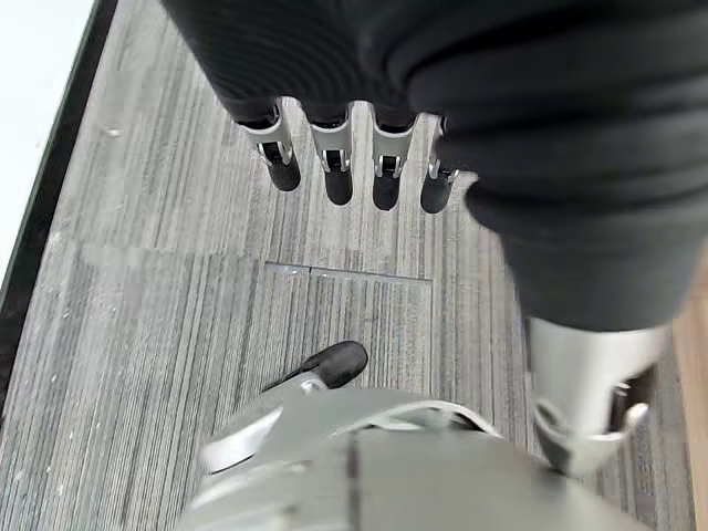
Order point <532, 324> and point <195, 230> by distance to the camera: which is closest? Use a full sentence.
Of point <532, 324> and point <195, 230>, the one in front from the camera's view is point <532, 324>.
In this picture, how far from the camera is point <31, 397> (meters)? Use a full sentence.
Relative to the camera, point <31, 397> sits at a depth of 0.53 metres.
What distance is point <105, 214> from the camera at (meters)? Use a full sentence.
Looking through the camera, point <105, 214> is about 0.60 metres away.
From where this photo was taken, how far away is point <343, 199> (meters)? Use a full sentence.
The depth at point <343, 199> is 0.19 metres.
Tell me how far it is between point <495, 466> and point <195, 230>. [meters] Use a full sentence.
A straight line from point <495, 466> to point <195, 230> would be 0.63 metres long.
